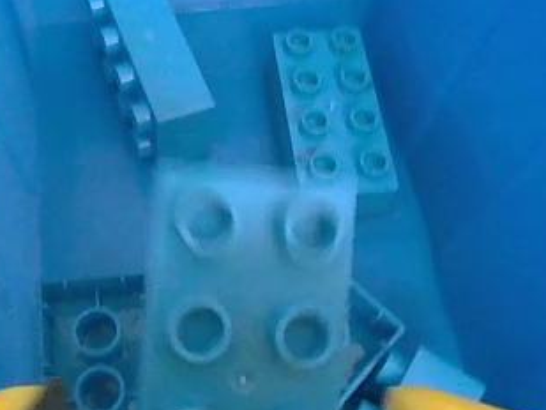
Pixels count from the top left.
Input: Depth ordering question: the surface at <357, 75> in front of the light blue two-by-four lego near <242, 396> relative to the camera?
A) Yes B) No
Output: B
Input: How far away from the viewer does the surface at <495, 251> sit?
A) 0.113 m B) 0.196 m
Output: B
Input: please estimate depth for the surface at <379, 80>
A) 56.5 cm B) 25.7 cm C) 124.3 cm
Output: B
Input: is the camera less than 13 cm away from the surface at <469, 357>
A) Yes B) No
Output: B
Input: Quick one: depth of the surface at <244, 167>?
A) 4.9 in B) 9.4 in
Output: B
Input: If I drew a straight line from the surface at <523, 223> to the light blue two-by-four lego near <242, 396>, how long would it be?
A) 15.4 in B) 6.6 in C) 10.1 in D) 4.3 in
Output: D
